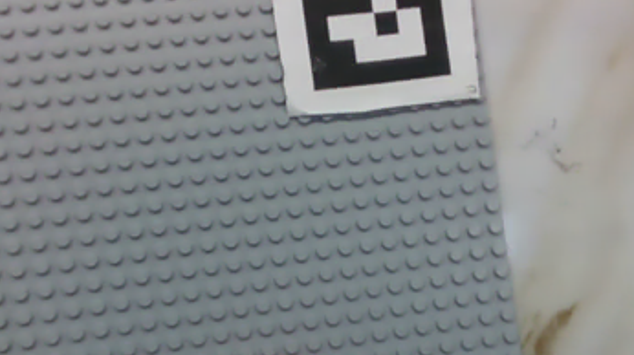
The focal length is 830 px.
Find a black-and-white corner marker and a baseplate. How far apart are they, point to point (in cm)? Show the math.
Black-and-white corner marker: pixel (372, 11), depth: about 29.5 cm
Baseplate: pixel (39, 224), depth: about 27.8 cm
Gap across the image: about 13.7 cm
Depth gap = 29.5 - 27.8 = 1.7 cm
Distance = sqrt(gap across the image^2 + depth gap^2) = sqrt(13.7^2 + 1.7^2) = 13.8 cm
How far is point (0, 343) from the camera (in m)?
0.28
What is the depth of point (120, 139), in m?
0.28
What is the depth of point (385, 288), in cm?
29.7
